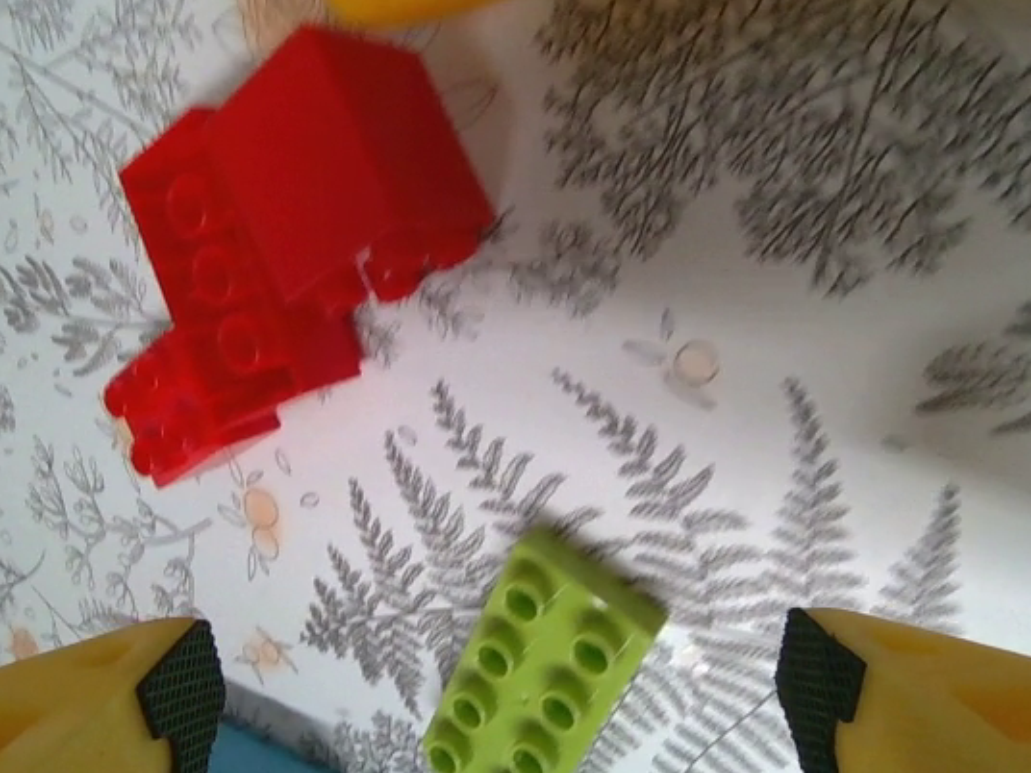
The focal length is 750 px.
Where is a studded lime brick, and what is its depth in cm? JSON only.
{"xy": [564, 635], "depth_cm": 14.6}
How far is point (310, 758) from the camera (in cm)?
21.1
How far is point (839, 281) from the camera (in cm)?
11.8
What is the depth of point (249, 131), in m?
0.134
